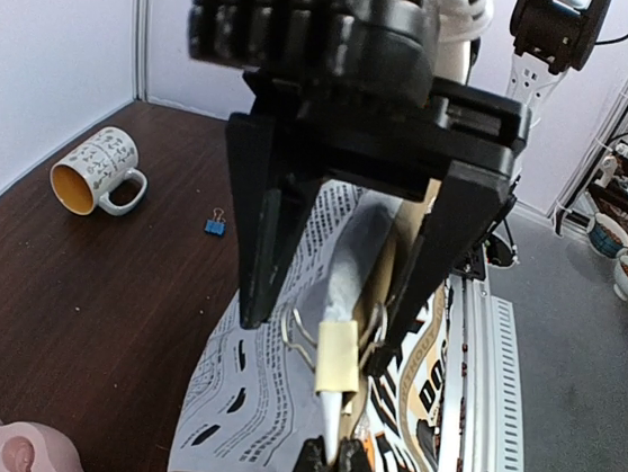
Seen from the camera, the surface at (252, 433) lies at a depth of 13.9 cm.
From the camera, the surface at (202, 384) is more distant than the surface at (487, 109) by 9.9 cm.
Between the surface at (538, 37) and the surface at (161, 264), the more distant from the lens is the surface at (161, 264).
Judging by eye, the surface at (472, 190) is 10.5 cm from the camera.
The real-world distance between the surface at (487, 109) and the surface at (472, 190) is approximately 2.9 cm.
The z-distance from the camera to the surface at (47, 205) is 48.9 cm.
The estimated distance from the surface at (47, 205) to the surface at (252, 433) is 53.7 cm.
